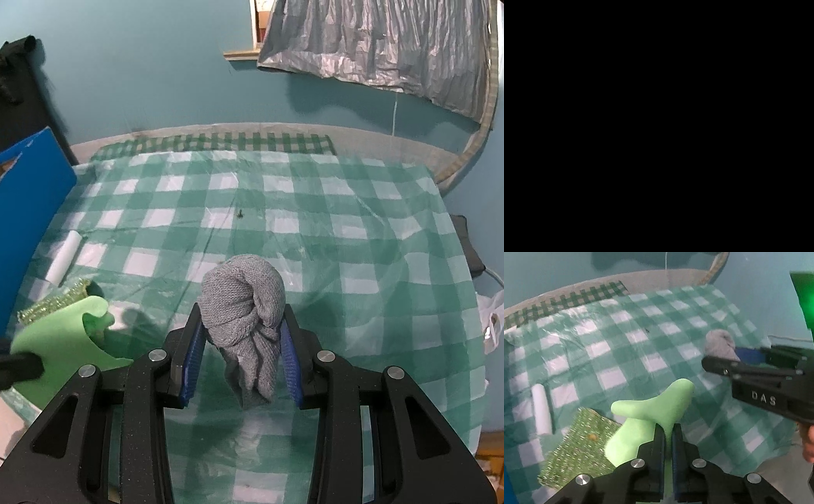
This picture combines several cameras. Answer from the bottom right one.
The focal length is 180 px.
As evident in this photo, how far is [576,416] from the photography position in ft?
0.659

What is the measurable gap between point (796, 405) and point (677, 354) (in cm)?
21.0

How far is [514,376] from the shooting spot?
0.208m

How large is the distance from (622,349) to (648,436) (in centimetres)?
16.8

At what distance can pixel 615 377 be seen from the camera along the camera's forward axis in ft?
0.793

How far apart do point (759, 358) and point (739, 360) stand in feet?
0.081

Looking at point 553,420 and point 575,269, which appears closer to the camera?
point 553,420

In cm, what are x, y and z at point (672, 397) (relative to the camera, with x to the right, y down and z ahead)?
(1.0, 1.4, 13.0)

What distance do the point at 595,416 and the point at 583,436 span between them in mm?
27

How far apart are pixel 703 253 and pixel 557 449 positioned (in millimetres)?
1373

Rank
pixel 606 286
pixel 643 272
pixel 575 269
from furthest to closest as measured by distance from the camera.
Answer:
1. pixel 643 272
2. pixel 606 286
3. pixel 575 269

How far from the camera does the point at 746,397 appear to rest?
4.93 inches

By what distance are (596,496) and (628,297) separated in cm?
36.7

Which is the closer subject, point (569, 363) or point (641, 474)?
point (641, 474)

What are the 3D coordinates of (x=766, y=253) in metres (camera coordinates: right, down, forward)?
(0.645, -0.765, 0.735)

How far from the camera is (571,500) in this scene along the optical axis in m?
0.052

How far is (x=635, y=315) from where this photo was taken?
0.319 m

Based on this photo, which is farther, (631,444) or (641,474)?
(631,444)

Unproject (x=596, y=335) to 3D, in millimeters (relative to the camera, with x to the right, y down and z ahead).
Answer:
(-105, -72, 278)

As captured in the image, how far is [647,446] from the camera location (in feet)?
0.315

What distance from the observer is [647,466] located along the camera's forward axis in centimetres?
7.8

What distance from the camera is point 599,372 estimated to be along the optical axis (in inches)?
9.50

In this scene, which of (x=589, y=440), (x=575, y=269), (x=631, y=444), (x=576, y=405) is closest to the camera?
(x=631, y=444)
